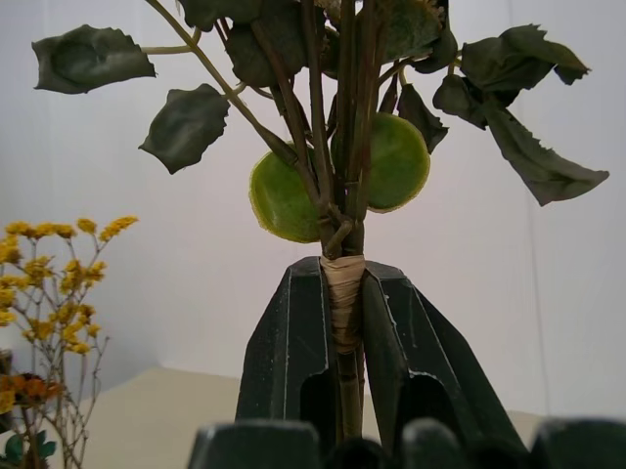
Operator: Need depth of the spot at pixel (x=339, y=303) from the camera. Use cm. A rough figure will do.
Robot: 9 cm
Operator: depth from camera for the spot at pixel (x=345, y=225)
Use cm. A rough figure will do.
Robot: 9 cm
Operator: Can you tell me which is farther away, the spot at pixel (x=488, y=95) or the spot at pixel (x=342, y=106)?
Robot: The spot at pixel (x=488, y=95)
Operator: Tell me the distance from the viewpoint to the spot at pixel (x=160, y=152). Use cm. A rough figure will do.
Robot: 11 cm
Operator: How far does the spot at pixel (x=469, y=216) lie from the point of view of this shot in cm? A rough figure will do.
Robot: 58 cm
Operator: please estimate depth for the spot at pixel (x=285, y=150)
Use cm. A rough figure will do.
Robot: 10 cm
